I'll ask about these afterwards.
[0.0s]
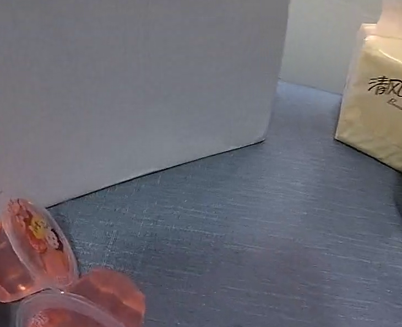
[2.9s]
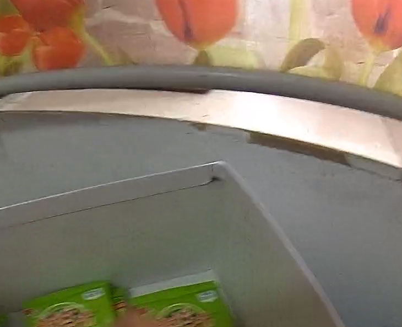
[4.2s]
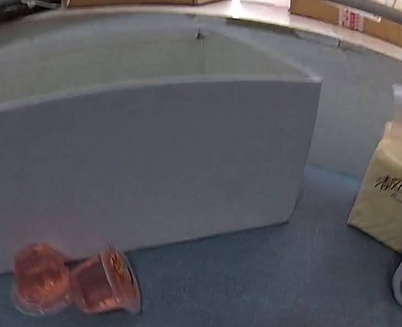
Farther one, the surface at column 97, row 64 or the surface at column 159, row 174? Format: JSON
{"estimate": "surface at column 97, row 64"}
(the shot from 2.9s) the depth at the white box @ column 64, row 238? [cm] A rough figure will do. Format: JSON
{"estimate_cm": 24}
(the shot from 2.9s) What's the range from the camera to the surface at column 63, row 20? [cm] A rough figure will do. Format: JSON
{"estimate_cm": 26}
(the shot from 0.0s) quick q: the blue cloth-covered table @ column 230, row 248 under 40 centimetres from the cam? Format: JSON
{"estimate": true}
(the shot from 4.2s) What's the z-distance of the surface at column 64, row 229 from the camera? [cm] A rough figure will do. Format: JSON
{"estimate_cm": 20}
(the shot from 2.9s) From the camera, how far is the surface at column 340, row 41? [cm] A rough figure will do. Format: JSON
{"estimate_cm": 23}
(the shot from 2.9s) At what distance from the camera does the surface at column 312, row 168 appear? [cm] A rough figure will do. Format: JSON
{"estimate_cm": 29}
